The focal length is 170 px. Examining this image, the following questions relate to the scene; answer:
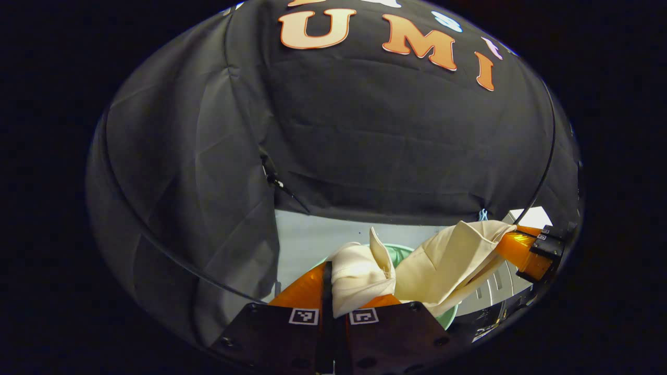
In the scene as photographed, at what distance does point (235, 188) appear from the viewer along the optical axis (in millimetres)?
599

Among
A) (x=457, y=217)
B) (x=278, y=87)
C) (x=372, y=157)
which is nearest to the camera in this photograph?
(x=278, y=87)

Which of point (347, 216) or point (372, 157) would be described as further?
point (347, 216)

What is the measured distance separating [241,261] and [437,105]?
1.148 meters

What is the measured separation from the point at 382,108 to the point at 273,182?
2.140 ft

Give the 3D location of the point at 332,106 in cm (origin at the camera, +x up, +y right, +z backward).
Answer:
(36.0, 0.1, -56.0)

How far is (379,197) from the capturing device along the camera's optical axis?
0.898 m

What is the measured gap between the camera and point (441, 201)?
0.881 metres

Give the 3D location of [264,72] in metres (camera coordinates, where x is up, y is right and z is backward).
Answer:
(0.565, -0.285, -0.488)

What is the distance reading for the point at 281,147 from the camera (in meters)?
0.721

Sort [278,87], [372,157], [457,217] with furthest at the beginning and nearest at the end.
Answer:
[457,217]
[372,157]
[278,87]

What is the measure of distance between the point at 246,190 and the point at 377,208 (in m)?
0.731

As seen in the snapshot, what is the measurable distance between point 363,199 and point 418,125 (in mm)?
533

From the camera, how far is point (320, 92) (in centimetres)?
52.6

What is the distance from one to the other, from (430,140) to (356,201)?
0.542 metres

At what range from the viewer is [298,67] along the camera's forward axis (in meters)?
0.456

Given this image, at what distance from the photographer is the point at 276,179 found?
0.836 m

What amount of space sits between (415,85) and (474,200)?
818 mm

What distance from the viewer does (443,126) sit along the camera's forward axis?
540 mm

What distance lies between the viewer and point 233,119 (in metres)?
0.523

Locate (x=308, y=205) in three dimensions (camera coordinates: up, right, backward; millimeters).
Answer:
(-106, -142, -989)

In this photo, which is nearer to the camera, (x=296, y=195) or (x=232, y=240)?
(x=232, y=240)

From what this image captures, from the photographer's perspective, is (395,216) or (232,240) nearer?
(232,240)
